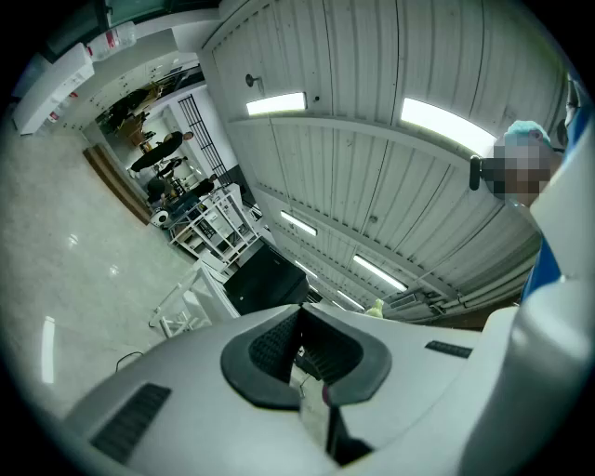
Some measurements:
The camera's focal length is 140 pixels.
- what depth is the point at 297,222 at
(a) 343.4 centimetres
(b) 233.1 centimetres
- (a)
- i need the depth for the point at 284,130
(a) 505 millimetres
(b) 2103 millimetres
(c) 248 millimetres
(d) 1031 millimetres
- (b)
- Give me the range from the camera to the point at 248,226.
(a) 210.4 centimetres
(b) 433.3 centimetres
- (b)
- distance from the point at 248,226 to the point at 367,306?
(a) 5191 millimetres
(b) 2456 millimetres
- (a)
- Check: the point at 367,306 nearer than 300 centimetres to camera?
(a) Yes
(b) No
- (b)
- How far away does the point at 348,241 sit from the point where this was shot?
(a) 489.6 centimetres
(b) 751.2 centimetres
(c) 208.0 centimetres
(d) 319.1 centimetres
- (d)
